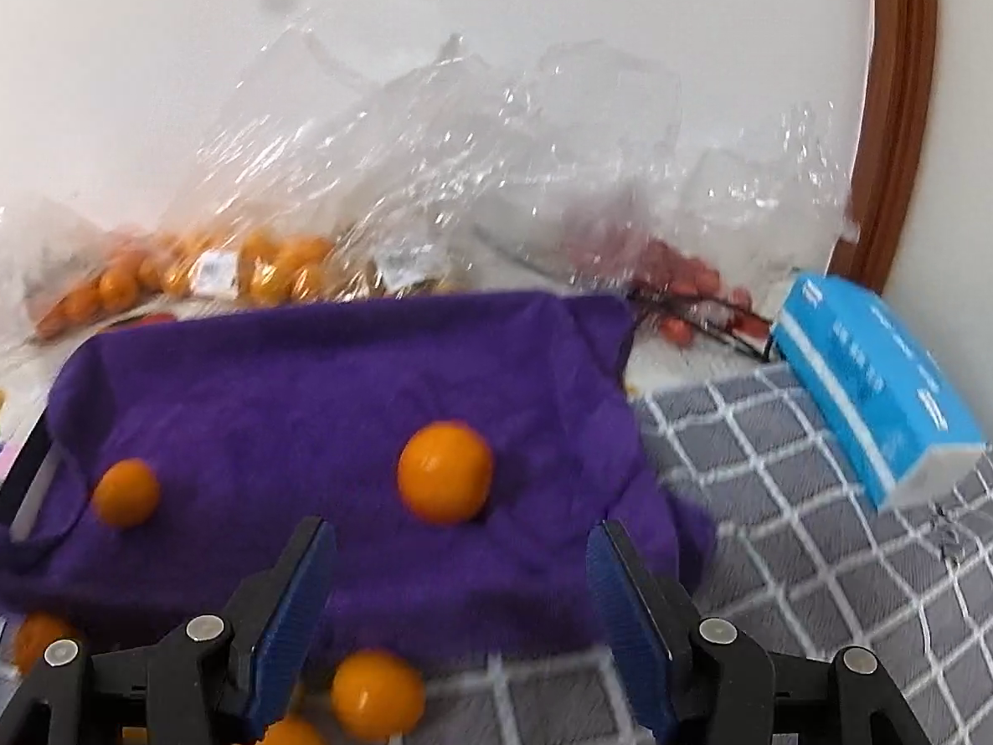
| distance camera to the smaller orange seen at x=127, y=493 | 20.6 centimeters |
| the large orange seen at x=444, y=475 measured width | 4.0 centimeters |
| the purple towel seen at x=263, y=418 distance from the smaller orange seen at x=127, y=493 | 9.5 centimeters |
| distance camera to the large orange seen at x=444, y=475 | 20.8 centimeters |
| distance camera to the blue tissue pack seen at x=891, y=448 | 20.0 centimeters |
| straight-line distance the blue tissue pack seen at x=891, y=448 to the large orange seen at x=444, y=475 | 23.3 centimeters |
